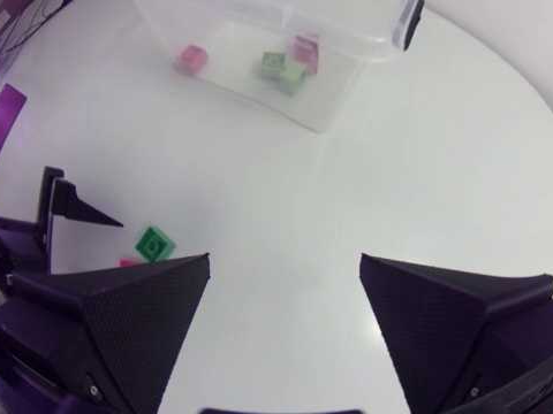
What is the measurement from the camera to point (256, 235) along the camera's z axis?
0.277 metres

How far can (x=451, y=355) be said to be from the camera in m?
0.046

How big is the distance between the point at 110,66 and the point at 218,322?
43.3 centimetres

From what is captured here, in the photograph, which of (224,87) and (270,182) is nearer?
(270,182)

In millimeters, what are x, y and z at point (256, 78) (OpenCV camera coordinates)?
(-28, -169, 316)

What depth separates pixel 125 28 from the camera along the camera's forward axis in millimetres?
356

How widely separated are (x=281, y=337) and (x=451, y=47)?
541 mm

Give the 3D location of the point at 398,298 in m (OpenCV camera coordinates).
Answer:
(0.039, 0.030, 0.075)

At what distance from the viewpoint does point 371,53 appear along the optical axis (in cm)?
12.8

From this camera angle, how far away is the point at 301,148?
0.295m

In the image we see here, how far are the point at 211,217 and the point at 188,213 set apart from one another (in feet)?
0.092

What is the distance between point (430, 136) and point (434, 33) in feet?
0.819

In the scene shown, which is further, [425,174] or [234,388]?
[425,174]

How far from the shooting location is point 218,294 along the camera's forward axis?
26.5 cm

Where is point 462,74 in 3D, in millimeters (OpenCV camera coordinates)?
(319, -226, 323)

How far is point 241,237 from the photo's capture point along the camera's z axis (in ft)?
0.908

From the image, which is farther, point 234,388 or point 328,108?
point 328,108

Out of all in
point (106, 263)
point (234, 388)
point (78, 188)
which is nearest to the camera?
point (234, 388)

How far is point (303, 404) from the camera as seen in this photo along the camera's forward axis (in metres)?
0.237

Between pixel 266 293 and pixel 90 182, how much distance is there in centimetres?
27.5

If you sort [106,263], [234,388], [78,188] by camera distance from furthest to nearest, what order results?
[78,188] → [106,263] → [234,388]

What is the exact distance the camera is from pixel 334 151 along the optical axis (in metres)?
0.294

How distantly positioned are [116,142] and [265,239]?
9.52 inches
